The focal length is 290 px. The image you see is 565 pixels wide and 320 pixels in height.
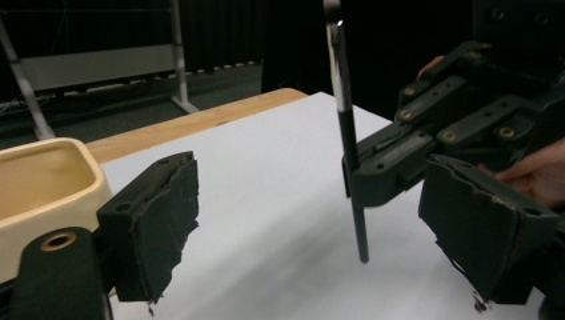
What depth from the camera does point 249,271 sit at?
0.270 metres

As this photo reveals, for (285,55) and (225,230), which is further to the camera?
(285,55)

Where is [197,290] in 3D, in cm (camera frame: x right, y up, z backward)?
(-7.4, -11.3, -25.0)

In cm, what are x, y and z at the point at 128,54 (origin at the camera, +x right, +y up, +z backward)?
(-81.5, 56.2, -152.1)

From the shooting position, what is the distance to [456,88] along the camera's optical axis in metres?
0.156

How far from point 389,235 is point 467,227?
0.885 feet

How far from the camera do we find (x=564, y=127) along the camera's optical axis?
0.142m

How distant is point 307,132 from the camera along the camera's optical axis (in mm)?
499

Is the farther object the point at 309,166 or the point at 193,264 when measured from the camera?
the point at 309,166

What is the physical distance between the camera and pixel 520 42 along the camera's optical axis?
148mm

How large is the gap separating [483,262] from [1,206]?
0.979ft

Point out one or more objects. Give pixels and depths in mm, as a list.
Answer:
- stick (351, 146): 117 mm

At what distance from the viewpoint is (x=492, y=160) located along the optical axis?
12.6 centimetres

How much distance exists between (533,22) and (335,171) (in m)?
0.291

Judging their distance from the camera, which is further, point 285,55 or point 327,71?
point 285,55

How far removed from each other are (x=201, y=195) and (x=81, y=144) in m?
0.150

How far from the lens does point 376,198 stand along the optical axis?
0.425ft

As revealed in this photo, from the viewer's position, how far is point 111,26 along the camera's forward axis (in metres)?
1.678
